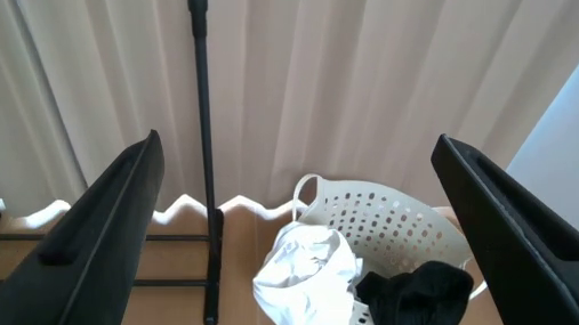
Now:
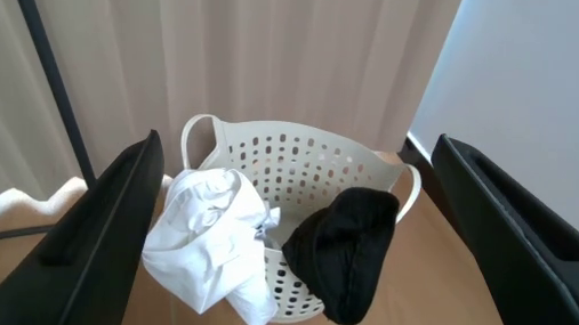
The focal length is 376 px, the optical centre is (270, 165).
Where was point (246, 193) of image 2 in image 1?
[343, 250]
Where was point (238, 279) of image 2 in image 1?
[328, 322]
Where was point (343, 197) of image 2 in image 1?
[424, 268]
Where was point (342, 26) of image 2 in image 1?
[437, 103]
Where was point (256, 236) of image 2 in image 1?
[348, 289]
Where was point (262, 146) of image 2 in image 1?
[352, 200]
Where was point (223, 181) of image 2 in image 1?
[324, 237]
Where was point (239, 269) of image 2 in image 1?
[330, 315]
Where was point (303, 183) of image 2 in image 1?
[382, 235]
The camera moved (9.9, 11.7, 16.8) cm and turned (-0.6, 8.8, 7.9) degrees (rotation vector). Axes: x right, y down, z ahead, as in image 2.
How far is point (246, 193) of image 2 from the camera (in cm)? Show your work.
Match in image 1: (343, 250)
Lens distortion: small
Corrected for the turn = (343, 250) rotated by (0.6, -8.8, -7.9) degrees = (295, 238)
Shift in x = 295 - 246 = 49 px
Pixels from centre = 295 - 270 = 25 px
Depth = (focal length × move right - pixels from centre × move ahead) / shift = (376 × 9.9 - 25 × 16.8) / 49 = (3722.4 - 420) / 49 = 3302.4 / 49 = 67.4 cm
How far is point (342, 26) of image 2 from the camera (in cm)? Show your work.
Match in image 1: (437, 103)
Lens distortion: small
Corrected for the turn = (437, 103) rotated by (0.6, -8.8, -7.9) degrees = (363, 85)
Shift in y = 85 - 26 = 59 px
Pixels from centre = 85 - 165 = -80 px
Depth = (focal length × move down - pixels from centre × move ahead) / shift = (376 × 11.7 - (-80) × 16.8) / 59 = (4399.2 - (-1344)) / 59 = 5743.2 / 59 = 97.3 cm
